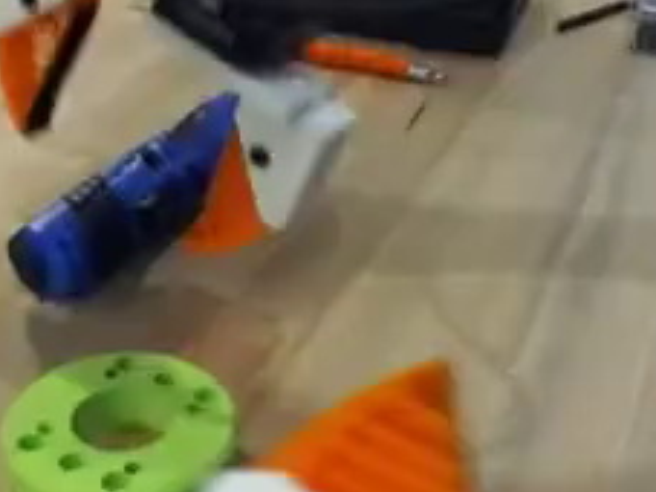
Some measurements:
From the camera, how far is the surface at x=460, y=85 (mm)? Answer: around 750 millimeters
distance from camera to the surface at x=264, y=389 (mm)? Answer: around 447 millimeters
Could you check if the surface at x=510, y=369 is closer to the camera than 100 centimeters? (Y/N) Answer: Y
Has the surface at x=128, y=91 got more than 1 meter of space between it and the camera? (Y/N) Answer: N
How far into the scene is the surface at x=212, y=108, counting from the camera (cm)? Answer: around 58.5 centimeters
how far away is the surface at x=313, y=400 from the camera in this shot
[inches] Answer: around 17.4 inches
